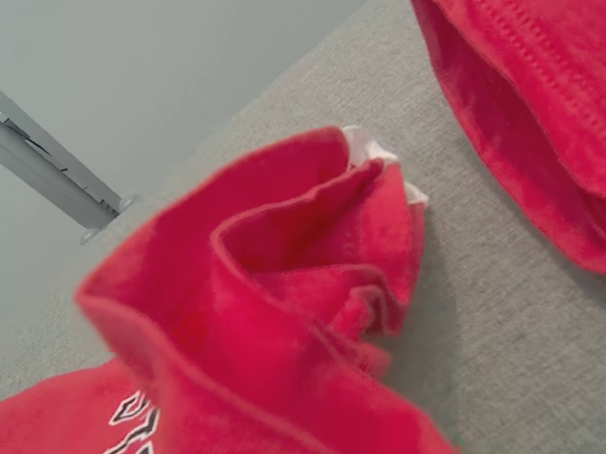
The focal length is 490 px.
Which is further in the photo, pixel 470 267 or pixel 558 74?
pixel 470 267

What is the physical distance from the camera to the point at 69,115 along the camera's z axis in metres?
0.573

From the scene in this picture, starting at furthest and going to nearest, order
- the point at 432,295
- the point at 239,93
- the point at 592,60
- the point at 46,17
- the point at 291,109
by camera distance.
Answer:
the point at 239,93, the point at 46,17, the point at 291,109, the point at 432,295, the point at 592,60

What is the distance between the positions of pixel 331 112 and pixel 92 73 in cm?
42.0

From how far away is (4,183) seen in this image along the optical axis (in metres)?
0.579

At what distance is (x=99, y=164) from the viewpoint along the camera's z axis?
61.4 centimetres

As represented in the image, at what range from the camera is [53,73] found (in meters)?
0.546

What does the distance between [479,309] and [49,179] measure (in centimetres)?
60.0

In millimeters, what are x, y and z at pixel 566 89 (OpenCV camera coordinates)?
(58, -30, 118)

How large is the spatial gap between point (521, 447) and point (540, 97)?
78 mm

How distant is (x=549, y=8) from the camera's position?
0.415 feet

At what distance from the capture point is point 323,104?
254 mm

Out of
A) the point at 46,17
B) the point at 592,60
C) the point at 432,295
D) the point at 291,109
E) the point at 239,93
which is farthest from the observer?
the point at 239,93

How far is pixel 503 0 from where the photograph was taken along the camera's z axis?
131mm

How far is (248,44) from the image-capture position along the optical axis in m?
0.607

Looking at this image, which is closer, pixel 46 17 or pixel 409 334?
pixel 409 334

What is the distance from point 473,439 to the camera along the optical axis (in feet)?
0.361

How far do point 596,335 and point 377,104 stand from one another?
0.140 metres

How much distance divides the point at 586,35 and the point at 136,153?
0.573m

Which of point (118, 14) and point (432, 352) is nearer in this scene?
point (432, 352)

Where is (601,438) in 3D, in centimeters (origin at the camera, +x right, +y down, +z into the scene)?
(6.1, 4.3, 9.9)

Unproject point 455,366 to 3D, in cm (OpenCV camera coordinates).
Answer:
(3.9, 3.5, 12.4)

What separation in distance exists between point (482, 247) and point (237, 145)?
174 mm
